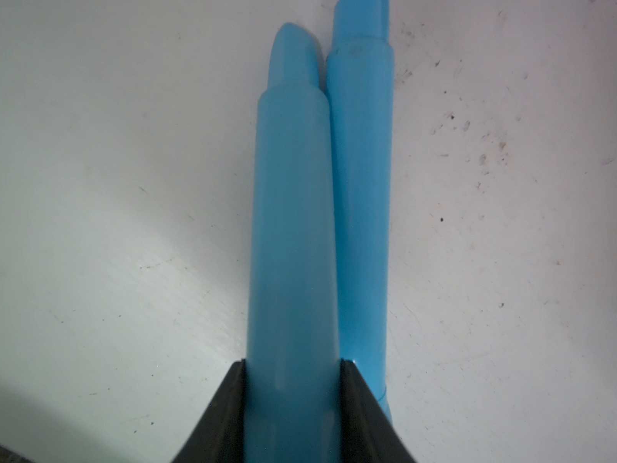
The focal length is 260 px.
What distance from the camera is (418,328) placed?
168 millimetres

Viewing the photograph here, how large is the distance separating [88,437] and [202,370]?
68 mm

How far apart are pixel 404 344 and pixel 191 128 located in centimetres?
16.8

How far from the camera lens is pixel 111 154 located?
0.377ft

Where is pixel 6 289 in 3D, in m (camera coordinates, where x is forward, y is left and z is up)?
(0.115, 0.142, -0.026)

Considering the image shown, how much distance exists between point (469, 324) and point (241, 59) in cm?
19.7

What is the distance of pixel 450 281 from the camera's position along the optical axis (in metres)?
0.17

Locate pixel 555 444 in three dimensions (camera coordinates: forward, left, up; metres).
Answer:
(0.212, -0.189, -0.153)

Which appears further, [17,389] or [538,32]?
[538,32]

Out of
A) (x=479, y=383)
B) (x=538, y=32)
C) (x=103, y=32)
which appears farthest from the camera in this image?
(x=479, y=383)

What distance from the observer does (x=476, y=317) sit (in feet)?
0.58

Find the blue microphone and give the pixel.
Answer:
(293, 240)

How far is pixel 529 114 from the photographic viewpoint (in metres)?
0.16

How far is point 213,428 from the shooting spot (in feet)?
0.21

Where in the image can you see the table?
(88, 200)

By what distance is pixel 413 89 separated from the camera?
142mm

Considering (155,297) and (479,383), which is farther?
(479,383)

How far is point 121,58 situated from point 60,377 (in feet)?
0.49

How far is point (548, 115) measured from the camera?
16.2cm
